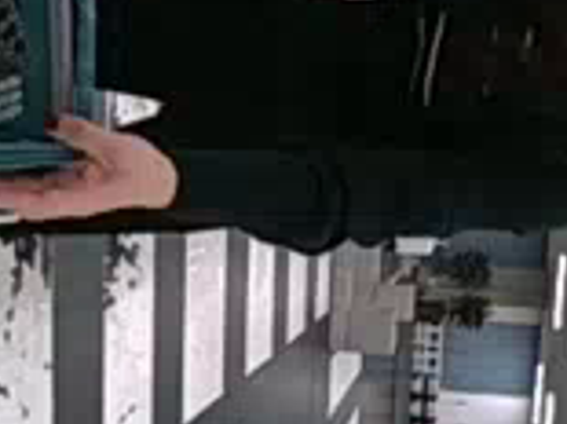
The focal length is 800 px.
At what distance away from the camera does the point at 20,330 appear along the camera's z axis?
6.993 ft

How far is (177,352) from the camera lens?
3.269m

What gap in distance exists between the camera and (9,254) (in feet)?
6.816

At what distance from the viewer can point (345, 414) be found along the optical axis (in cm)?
779.4

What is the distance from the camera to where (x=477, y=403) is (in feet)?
42.365

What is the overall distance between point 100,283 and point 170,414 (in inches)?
34.30

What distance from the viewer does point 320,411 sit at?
645.8 centimetres

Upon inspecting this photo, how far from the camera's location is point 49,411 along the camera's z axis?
2276 mm

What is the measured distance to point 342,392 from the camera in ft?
24.311

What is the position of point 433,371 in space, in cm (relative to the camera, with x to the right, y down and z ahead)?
(255.7, 271.4, 1321.2)

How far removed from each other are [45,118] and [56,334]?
1894mm

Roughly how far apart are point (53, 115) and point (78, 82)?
3.2 cm

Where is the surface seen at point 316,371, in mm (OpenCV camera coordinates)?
(263, 1257, 6154)

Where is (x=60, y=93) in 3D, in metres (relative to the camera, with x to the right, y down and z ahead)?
(-0.145, -0.077, 0.538)

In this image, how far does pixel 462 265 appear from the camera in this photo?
44.673ft
